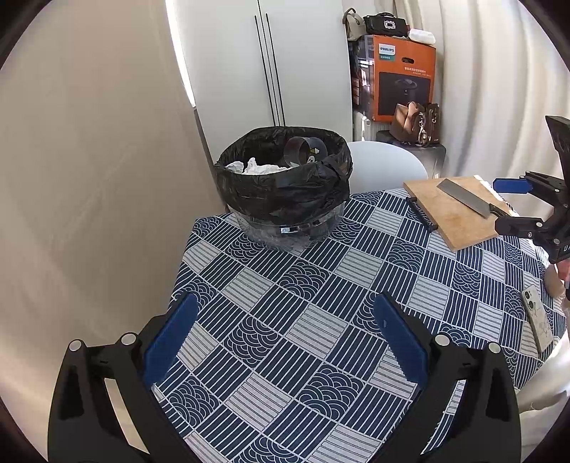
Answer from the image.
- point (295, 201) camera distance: 0.31 meters
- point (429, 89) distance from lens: 0.88 meters
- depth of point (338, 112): 1.26 meters
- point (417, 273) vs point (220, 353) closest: Point (220, 353)
